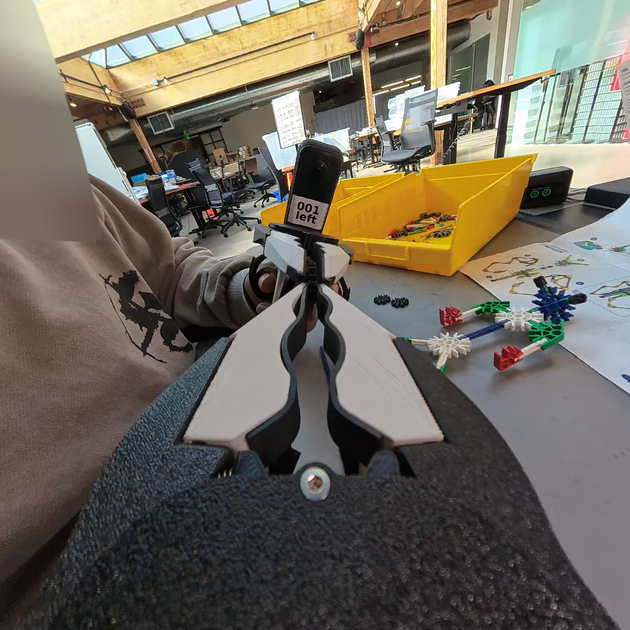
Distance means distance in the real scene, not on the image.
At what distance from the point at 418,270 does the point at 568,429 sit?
0.274 m

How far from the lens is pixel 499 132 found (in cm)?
267.9

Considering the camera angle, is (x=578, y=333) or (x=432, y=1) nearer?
(x=578, y=333)

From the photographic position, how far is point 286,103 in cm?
197.7

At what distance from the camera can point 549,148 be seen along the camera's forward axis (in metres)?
4.110

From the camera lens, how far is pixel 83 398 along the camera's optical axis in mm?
219

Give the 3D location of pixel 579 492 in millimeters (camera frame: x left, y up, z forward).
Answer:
(-154, -104, 154)

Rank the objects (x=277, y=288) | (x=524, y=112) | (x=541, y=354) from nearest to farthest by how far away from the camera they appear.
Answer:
(x=277, y=288) < (x=541, y=354) < (x=524, y=112)

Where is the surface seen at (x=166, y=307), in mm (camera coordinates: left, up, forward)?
(215, 11, 382)

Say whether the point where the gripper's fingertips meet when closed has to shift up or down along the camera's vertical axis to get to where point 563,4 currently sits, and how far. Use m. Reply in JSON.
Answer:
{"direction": "up", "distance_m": 4.246}

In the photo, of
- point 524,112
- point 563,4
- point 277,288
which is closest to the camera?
point 277,288

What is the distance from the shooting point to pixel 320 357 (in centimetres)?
30.4

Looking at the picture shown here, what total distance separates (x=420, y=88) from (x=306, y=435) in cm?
607.6

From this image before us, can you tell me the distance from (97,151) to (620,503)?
4.029 meters

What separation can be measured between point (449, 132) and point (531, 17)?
99.34 inches

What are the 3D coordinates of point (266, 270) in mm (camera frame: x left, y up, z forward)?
(48, 44, 263)

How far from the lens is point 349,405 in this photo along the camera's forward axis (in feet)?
0.236

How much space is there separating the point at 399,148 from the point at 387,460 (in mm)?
4766

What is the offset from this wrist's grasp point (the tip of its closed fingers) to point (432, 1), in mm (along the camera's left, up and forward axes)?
(-1722, 4582, 3727)

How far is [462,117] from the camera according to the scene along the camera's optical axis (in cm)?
341.5

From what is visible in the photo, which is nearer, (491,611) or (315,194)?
(491,611)

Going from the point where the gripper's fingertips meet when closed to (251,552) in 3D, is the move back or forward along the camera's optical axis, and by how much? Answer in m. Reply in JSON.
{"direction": "back", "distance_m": 0.110}

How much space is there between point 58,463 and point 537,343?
1.261ft

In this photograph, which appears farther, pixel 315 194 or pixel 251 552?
pixel 315 194

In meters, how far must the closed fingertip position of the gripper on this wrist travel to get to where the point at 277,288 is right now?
0.057

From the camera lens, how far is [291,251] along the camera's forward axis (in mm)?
174

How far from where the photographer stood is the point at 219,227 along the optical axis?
16.069 ft
